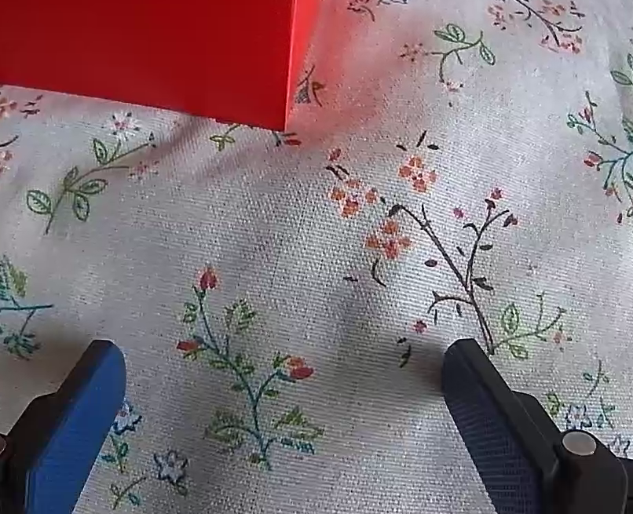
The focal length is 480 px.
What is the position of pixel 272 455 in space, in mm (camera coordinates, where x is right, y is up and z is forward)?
(-10, -49, 111)

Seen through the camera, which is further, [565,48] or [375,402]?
[565,48]

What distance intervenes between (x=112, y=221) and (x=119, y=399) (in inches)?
2.01

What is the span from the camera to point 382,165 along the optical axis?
132 mm

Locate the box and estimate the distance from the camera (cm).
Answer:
[114, 34], 11.1 cm

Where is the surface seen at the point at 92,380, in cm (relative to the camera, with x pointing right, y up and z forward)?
(-4.7, -2.7, 9.2)

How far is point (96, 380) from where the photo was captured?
9.4cm

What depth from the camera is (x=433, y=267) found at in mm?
127

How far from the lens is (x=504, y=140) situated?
0.140 m

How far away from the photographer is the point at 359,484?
10.9 cm

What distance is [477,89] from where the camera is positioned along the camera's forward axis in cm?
14.4

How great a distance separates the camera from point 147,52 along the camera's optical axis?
4.59 inches

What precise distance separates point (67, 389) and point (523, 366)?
112mm

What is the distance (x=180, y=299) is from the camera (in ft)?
0.408

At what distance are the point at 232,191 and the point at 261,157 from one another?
0.014 metres

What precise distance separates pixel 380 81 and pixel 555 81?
67 millimetres

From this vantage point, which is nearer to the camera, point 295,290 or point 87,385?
point 87,385

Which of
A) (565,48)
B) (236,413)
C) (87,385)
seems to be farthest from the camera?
(565,48)
